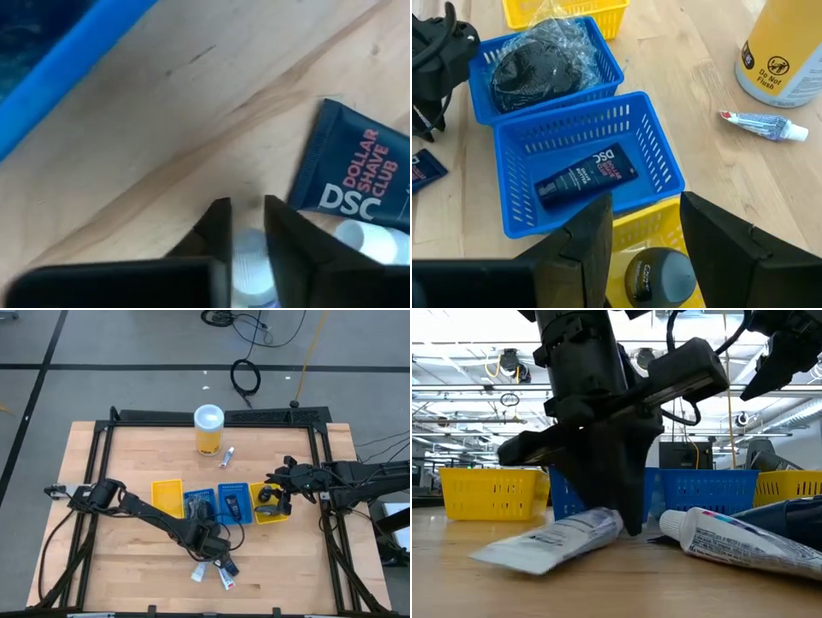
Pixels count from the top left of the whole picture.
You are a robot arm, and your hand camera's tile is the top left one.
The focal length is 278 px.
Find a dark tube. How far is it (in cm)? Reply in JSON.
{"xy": [392, 185], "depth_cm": 11.0}
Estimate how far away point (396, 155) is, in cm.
10.8
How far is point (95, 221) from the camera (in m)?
0.099
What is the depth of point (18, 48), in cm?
8.3
